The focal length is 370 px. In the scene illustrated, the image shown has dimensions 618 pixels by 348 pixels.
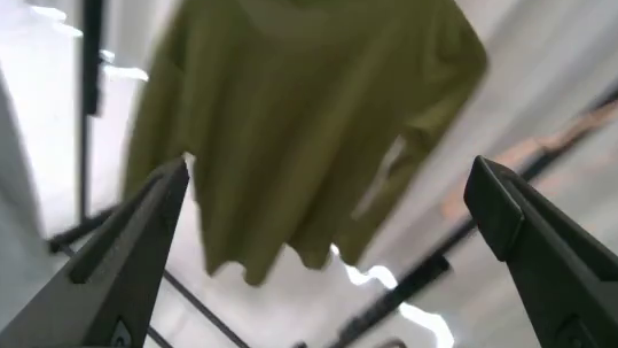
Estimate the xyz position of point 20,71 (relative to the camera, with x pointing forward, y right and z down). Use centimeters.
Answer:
(137.6, -111.1, -39.3)

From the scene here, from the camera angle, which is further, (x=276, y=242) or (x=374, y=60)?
(x=276, y=242)

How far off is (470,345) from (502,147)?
75.3cm

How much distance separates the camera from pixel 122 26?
1494 millimetres

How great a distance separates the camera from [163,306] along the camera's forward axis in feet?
3.367

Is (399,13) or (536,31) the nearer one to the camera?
(399,13)

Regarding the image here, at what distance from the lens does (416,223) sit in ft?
3.993

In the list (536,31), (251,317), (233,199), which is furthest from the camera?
(251,317)

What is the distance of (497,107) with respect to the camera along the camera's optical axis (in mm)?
965

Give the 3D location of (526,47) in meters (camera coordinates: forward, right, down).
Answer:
(0.877, 0.513, -0.298)

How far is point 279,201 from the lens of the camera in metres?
0.575

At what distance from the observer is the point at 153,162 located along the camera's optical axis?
506mm

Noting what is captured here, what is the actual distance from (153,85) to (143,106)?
1.42 inches

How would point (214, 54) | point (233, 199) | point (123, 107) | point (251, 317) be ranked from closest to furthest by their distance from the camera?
point (214, 54) < point (233, 199) < point (251, 317) < point (123, 107)

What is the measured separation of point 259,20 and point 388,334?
1.175 metres

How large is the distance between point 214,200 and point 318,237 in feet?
0.723

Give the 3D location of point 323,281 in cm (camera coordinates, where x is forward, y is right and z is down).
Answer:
(131.1, 5.2, 38.2)

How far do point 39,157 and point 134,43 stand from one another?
62.4 cm

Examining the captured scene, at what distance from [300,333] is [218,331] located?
258mm

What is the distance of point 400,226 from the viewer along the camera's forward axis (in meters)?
1.249

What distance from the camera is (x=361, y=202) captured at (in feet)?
2.163

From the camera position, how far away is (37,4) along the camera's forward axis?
1665 millimetres

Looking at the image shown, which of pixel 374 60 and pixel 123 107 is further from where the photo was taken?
pixel 123 107
